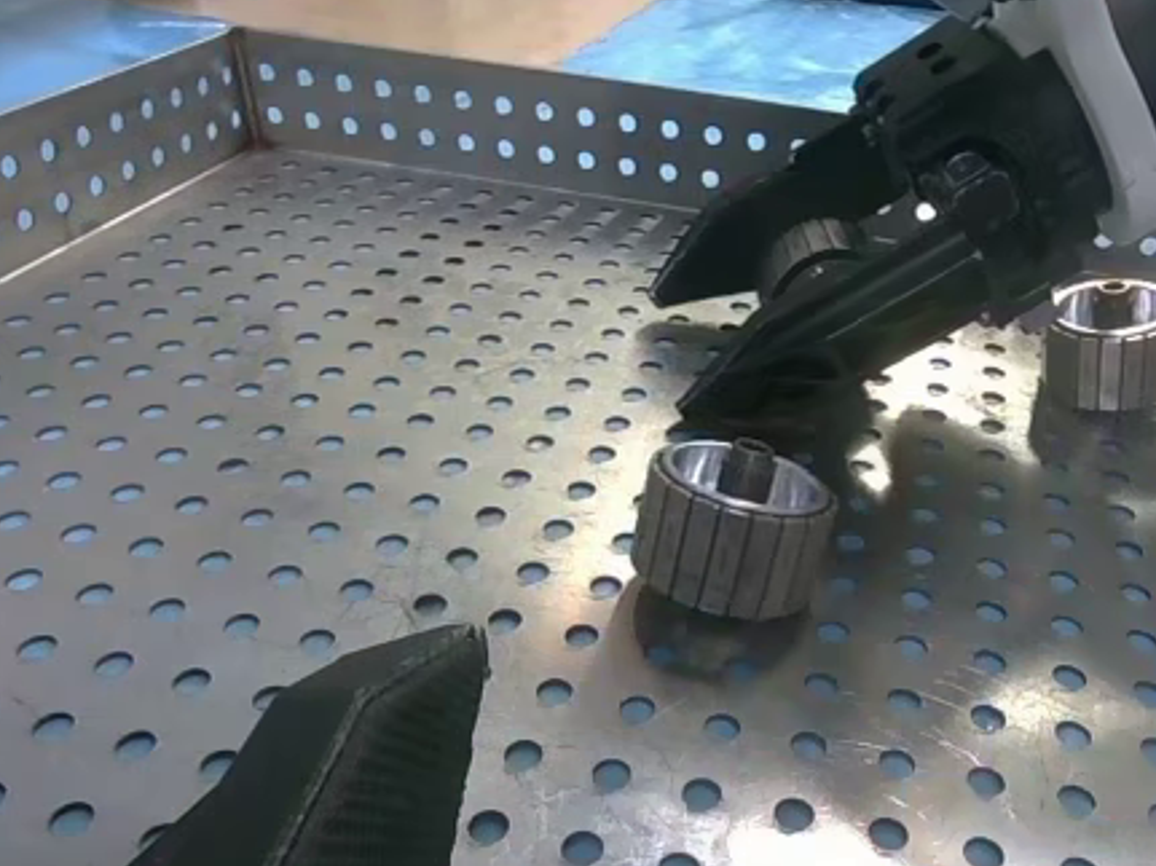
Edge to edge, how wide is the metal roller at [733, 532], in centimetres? 3.4
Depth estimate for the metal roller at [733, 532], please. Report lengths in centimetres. 18.8
